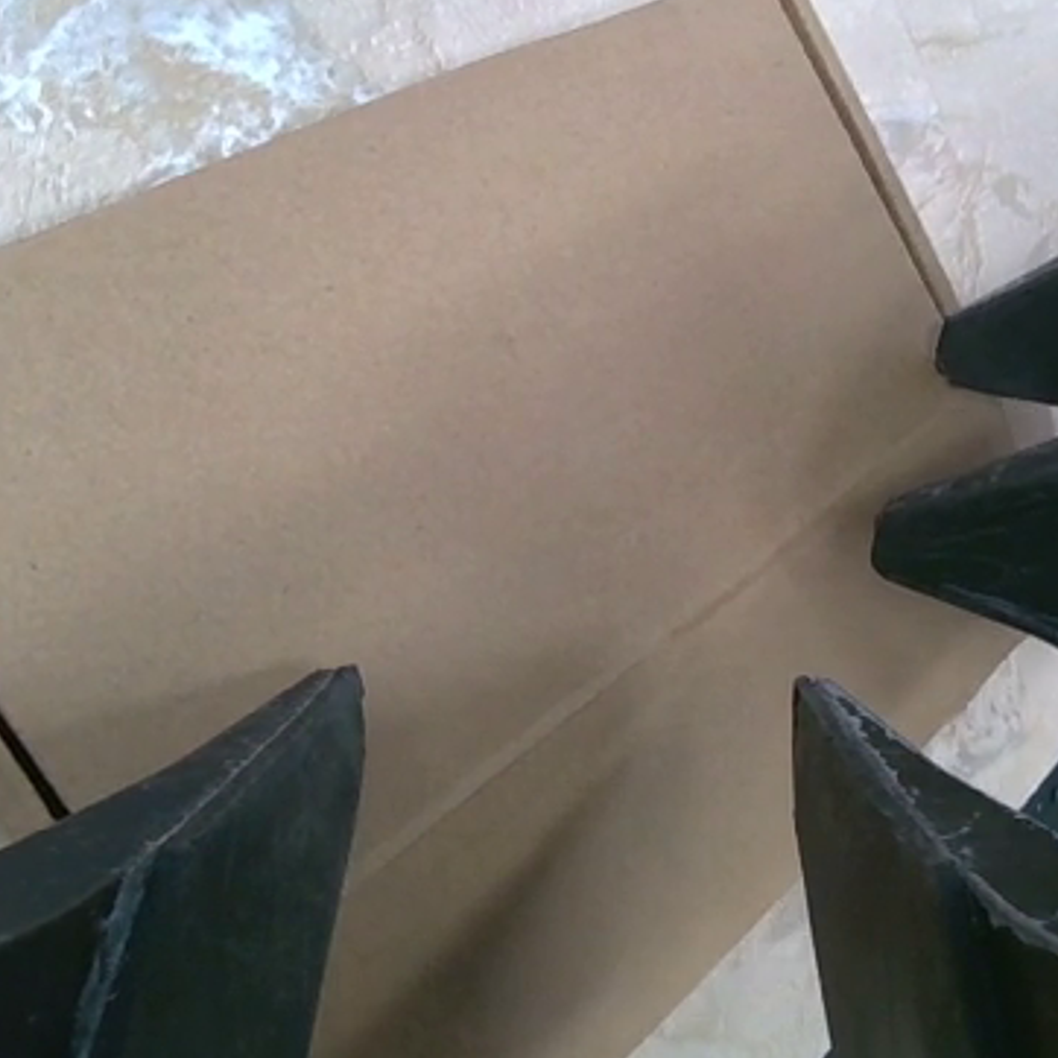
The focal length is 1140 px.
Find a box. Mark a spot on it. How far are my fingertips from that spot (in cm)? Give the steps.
Where the fingertips would meet: at (572, 700), depth ≈ 14.8 cm
Box: at (355, 448), depth ≈ 15.9 cm
Ahead = object depth − fingertip depth = 15.9 − 14.8 = 1.1 cm
Right of the fingertips ≈ -3.1 cm
Down from the fingertips ≈ -3.3 cm
Total distance = √(ahead² + right² + down²) = √(1.1² + (-3.1)² + (-3.3)²) = 4.7 cm
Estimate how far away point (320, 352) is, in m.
0.159
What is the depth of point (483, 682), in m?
0.163
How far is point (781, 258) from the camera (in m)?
0.203
